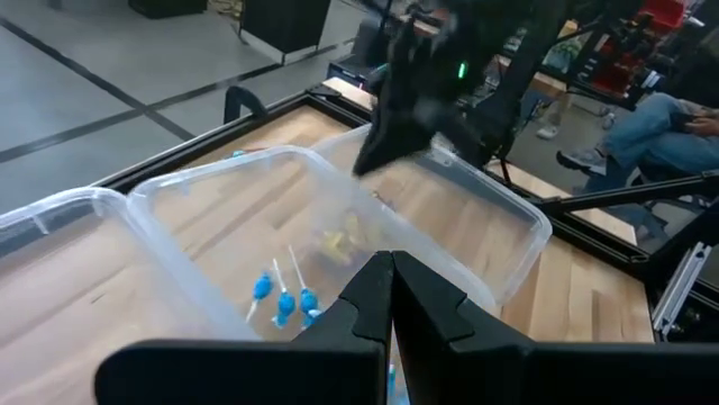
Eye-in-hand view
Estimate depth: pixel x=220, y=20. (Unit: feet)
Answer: About 10.6 feet from the camera.
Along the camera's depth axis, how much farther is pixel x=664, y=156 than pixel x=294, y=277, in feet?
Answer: 5.0 feet farther.
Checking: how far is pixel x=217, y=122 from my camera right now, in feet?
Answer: Pixel x=217, y=122 sits about 6.9 feet away.
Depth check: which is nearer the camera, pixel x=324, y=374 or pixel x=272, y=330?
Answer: I'd say pixel x=324, y=374.
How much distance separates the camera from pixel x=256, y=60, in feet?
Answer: Pixel x=256, y=60 sits about 9.3 feet away.
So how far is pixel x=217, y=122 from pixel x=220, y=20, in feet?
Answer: Estimated: 5.5 feet.
